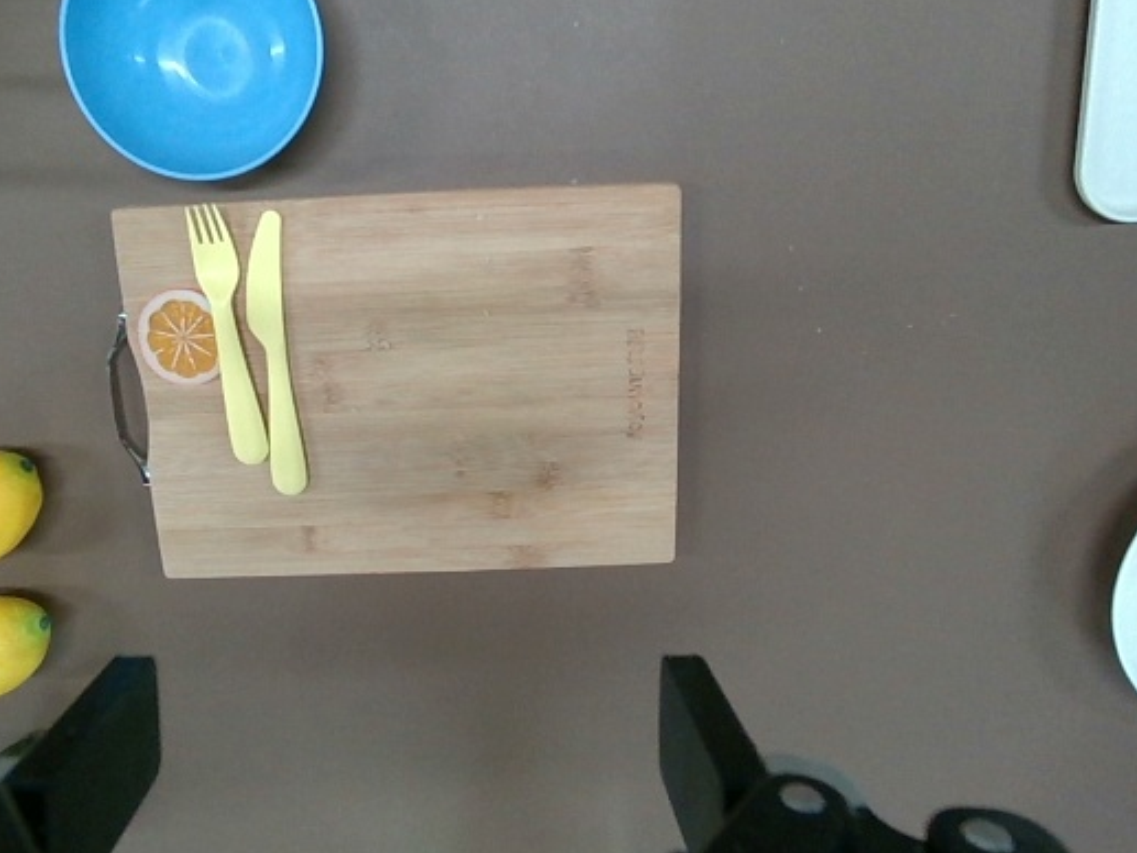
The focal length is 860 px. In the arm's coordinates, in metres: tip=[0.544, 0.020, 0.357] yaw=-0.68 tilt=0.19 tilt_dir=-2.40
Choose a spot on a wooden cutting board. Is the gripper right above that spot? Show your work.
Wooden cutting board: pixel (484, 337)
Going straight down, the gripper lands at: (462, 294)
Offset right in the image ≈ 0.012 m
Offset up in the image ≈ -0.026 m
Image right, in the arm's axes = (cos(yaw), sin(yaw)) = (cos(-0.68), sin(-0.68)) = (0.778, -0.629)
Image up, in the arm's axes = (-sin(yaw), cos(yaw)) = (0.629, 0.778)
Move = offset right × image right + offset up × image up = 0.012 × (0.778, -0.629) + (-0.026) × (0.629, 0.778) = (-0.007, -0.028) m
New position = tip + move = (0.544, 0.020) + (-0.007, -0.028) = (0.537, -0.008) m
Length of the move = √((-0.007)² + (-0.028)²) = 0.029 m
Lined up (within 0.02 m)? 0.029 ≥ 0.02, so no
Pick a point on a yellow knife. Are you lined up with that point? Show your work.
Yellow knife: pixel (265, 264)
Going straight down, the gripper lands at: (462, 294)
Offset right in the image ≈ -0.115 m
Offset up in the image ≈ 0.020 m
Image right, in the arm's axes = (cos(yaw), sin(yaw)) = (cos(-0.68), sin(-0.68)) = (0.778, -0.629)
Image up, in the arm's axes = (-sin(yaw), cos(yaw)) = (0.629, 0.778)
Move = offset right × image right + offset up × image up = -0.115 × (0.778, -0.629) + 0.020 × (0.629, 0.778) = (-0.077, 0.088) m
New position = tip + move = (0.544, 0.020) + (-0.077, 0.088) = (0.467, 0.108) m
Length of the move = √((-0.077)² + 0.088²) = 0.117 m
Lined up (within 0.02 m)? 0.117 ≥ 0.02, so no
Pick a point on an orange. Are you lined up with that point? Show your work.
Orange: pixel (177, 319)
Going straight down, the gripper lands at: (462, 294)
Offset right in the image ≈ -0.170 m
Offset up in the image ≈ -0.011 m
Image right, in the arm's axes = (cos(yaw), sin(yaw)) = (cos(-0.68), sin(-0.68)) = (0.778, -0.629)
Image up, in the arm's axes = (-sin(yaw), cos(yaw)) = (0.629, 0.778)
Move = offset right × image right + offset up × image up = -0.170 × (0.778, -0.629) + (-0.011) × (0.629, 0.778) = (-0.139, 0.098) m
New position = tip + move = (0.544, 0.020) + (-0.139, 0.098) = (0.405, 0.118) m
Length of the move = √((-0.139)² + 0.098²) = 0.170 m
Lined up (within 0.02 m)? 0.170 ≥ 0.02, so no
